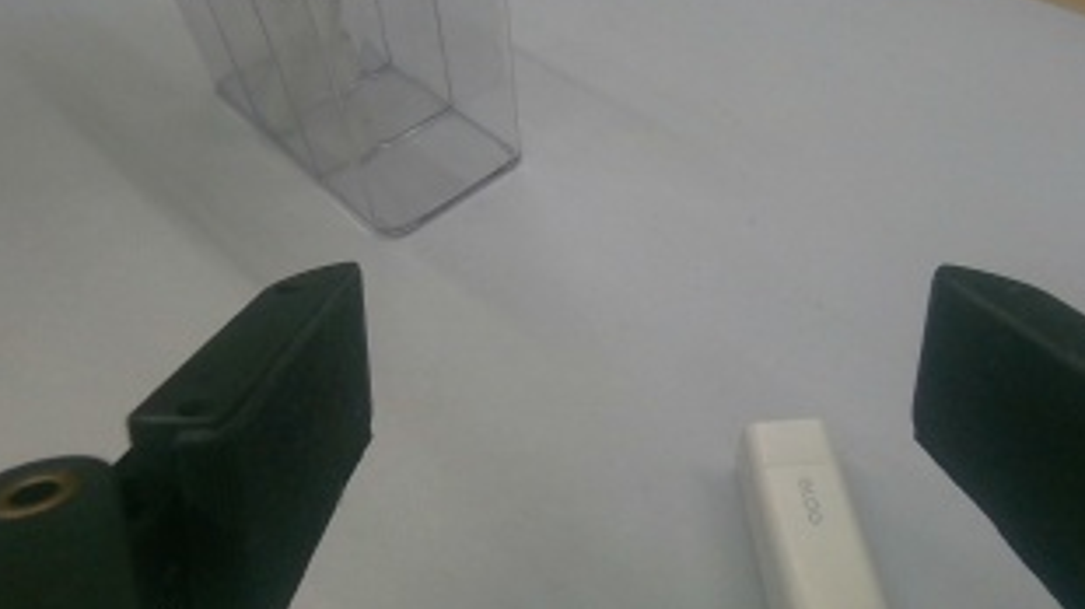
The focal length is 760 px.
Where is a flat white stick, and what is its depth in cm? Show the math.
Pixel: (817, 551)
Endpoints: (760, 568), (862, 542)
Size in the image = √((862 − 760)² + (568 − 542)²) = 105 px
Real size ≈ 2.2 cm
Depth = focal length × real size / size in the image = 760 × 2.2 / 105 = 15.9 cm
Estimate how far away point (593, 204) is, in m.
0.255
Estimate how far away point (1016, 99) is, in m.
0.288
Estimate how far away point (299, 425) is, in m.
0.074
